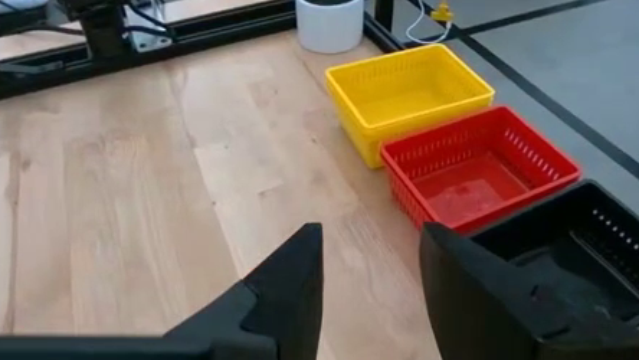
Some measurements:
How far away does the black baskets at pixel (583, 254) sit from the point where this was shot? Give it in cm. 41.0 cm
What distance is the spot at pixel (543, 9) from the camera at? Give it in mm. 2418 mm
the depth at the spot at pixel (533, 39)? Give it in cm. 220.5 cm
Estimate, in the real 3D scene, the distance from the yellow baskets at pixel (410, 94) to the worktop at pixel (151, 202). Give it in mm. 323 mm
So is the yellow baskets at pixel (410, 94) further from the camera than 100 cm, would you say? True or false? False
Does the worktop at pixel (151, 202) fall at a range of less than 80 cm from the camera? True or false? True
